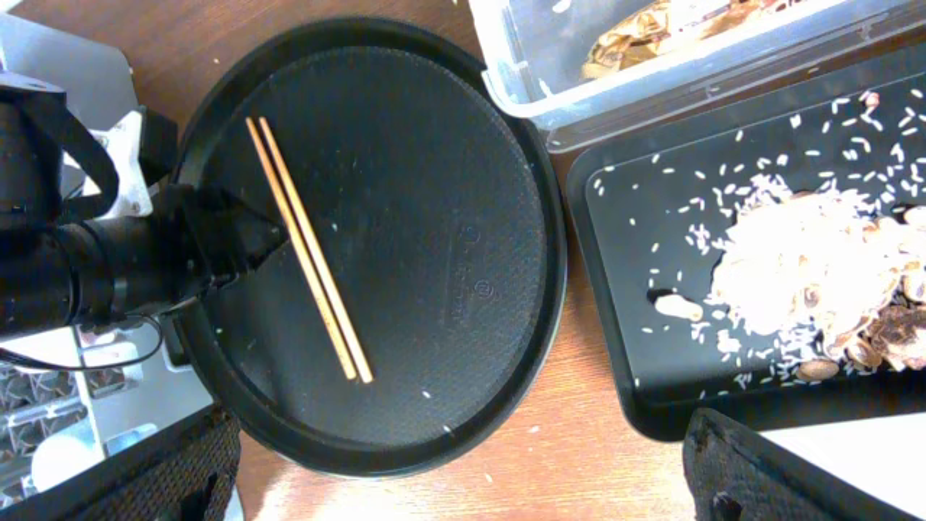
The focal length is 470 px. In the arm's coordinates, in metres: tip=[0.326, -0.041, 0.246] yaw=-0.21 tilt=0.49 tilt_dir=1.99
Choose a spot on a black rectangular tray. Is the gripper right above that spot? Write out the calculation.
Black rectangular tray: pixel (667, 368)
Where the gripper would land: (563, 299)
Error right in the picture ~ 0.069 m
Error up in the picture ~ -0.047 m
Picture right, in the arm's axes = (cos(yaw), sin(yaw)) = (cos(-0.21), sin(-0.21)) = (0.978, -0.208)
Picture up, in the arm's axes = (-sin(yaw), cos(yaw)) = (0.208, 0.978)
Move = error right * picture right + error up * picture up = 0.069 * (0.978, -0.208) + (-0.047) * (0.208, 0.978) = (0.058, -0.060) m
Goal = tip + move = (0.326, -0.041) + (0.058, -0.060) = (0.384, -0.101) m
Length of the move = sqrt(0.058**2 + (-0.060)**2) = 0.083 m
Lined up (within 0.02 m)? 0.083 >= 0.02, so no
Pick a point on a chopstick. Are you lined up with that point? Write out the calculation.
Chopstick: pixel (304, 258)
Where the gripper would land: (563, 299)
Error right in the picture ~ -0.217 m
Error up in the picture ~ 0.023 m
Picture right, in the arm's axes = (cos(yaw), sin(yaw)) = (cos(-0.21), sin(-0.21)) = (0.978, -0.208)
Picture up, in the arm's axes = (-sin(yaw), cos(yaw)) = (0.208, 0.978)
Move = error right * picture right + error up * picture up = -0.217 * (0.978, -0.208) + 0.023 * (0.208, 0.978) = (-0.207, 0.068) m
Goal = tip + move = (0.326, -0.041) + (-0.207, 0.068) = (0.119, 0.027) m
Length of the move = sqrt((-0.207)**2 + 0.068**2) = 0.218 m
Lined up (within 0.02 m)? 0.218 >= 0.02, so no
